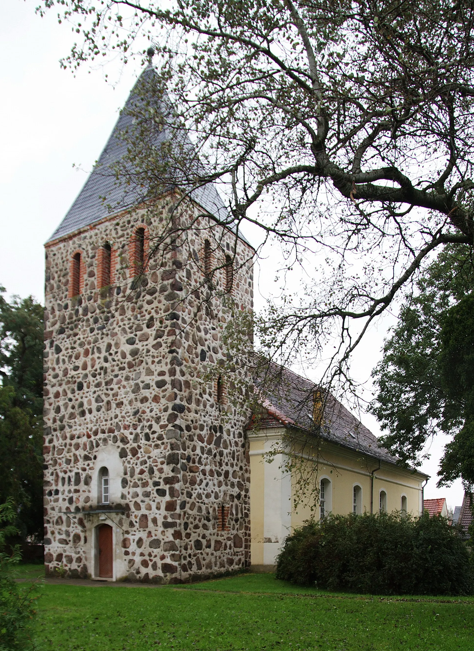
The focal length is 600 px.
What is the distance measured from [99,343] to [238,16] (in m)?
10.2

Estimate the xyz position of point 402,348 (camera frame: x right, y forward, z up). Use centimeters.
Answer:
(566, 2061, -80)

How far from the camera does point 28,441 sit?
23.4 metres

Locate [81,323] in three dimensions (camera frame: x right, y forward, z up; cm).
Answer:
(-443, 1719, 7)

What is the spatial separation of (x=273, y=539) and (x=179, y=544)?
382 centimetres

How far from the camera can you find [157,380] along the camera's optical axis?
15.3 metres

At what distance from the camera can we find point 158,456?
14930 millimetres

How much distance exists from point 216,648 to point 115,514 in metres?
8.09

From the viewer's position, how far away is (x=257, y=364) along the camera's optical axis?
9.93 m

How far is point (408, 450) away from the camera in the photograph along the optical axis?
19.8 meters

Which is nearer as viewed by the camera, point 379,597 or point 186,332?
point 379,597

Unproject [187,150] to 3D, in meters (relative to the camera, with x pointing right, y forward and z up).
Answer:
(-0.81, 9.88, 2.85)

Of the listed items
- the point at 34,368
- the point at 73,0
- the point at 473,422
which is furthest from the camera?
the point at 34,368

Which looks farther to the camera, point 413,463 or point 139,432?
point 413,463

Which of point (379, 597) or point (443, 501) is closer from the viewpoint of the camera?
point (379, 597)

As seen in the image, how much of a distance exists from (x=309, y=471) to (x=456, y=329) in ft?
25.7

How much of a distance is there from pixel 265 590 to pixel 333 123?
9785mm

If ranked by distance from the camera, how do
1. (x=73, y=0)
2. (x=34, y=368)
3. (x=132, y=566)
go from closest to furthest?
(x=73, y=0) → (x=132, y=566) → (x=34, y=368)

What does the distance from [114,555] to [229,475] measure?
3768 mm

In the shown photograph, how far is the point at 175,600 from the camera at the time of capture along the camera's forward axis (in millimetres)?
11475

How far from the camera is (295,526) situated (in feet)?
57.7

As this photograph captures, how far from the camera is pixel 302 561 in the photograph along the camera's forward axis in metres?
14.2

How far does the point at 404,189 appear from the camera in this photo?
895 centimetres
